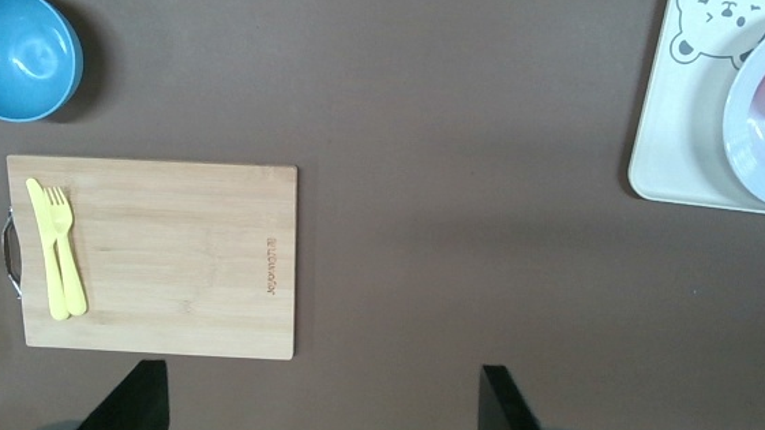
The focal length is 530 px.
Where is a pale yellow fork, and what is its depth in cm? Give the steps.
Location: (60, 209)
Edge pixels: (56, 187), (80, 314)
Apparent size = √((80 - 56)² + (314 - 187)²) = 129 px
Real size ≈ 15.6 cm
Depth = focal length · real size / apparent size = 530 · 15.6 / 129 = 64.1 cm
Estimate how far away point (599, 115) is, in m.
0.59
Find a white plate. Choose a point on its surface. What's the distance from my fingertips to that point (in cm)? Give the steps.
Where the fingertips would meet: at (324, 394), depth ≈ 16.4 cm
White plate: at (754, 123), depth ≈ 59.0 cm
Ahead = object depth - fingertip depth = 59.0 - 16.4 = 42.6 cm
Right of the fingertips ≈ 45.8 cm
Down from the fingertips ≈ -14.2 cm
Total distance = √(ahead² + right² + down²) = √(42.6² + 45.8² + (-14.2)²) = 64.1 cm
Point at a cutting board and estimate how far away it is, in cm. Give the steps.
Location: (184, 246)
Edge pixels: (21, 251), (295, 263)
Apparent size = √((295 - 21)² + (263 - 251)²) = 274 px
Real size ≈ 32.5 cm
Depth = focal length · real size / apparent size = 530 · 32.5 / 274 = 62.9 cm
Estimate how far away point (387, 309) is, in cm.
64.3
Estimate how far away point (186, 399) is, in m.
0.67
